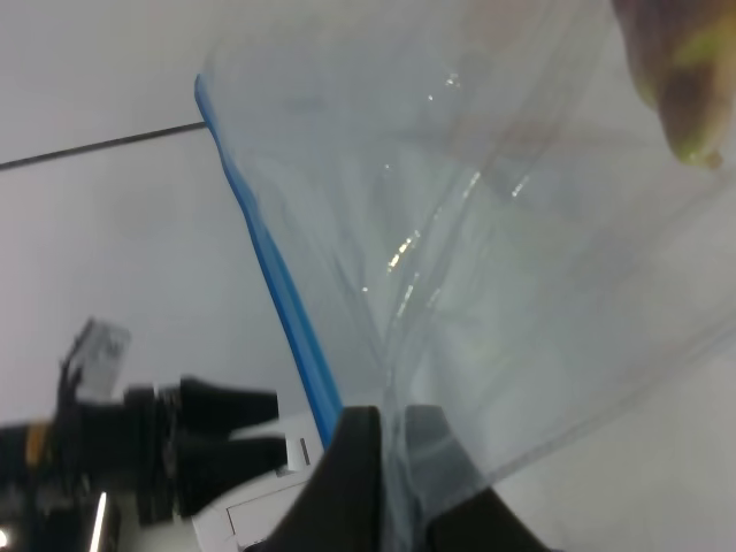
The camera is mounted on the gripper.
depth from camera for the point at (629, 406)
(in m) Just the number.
0.272
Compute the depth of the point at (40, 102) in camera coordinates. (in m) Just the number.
0.737
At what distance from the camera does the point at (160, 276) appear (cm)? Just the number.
83.8
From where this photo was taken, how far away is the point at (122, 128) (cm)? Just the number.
77.2
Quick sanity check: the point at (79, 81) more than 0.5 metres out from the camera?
yep
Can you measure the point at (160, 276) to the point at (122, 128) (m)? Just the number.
0.178
